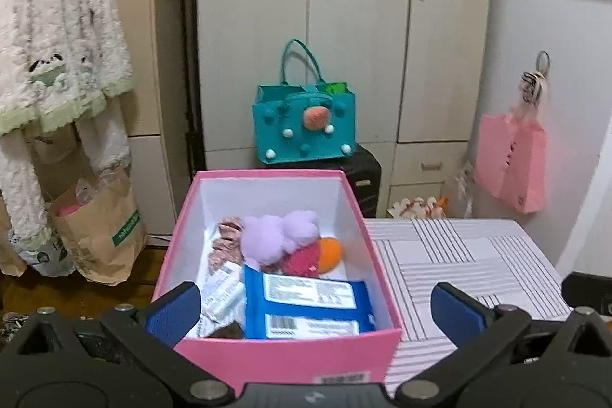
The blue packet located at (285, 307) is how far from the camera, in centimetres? 31.2 cm
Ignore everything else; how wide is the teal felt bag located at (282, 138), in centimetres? 28.6 cm
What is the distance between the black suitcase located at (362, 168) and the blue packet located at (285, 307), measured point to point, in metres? 0.832 m
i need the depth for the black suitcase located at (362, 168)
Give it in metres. 1.099 m
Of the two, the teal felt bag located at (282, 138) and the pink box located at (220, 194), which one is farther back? The teal felt bag
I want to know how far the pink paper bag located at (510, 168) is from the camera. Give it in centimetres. 103.9 cm
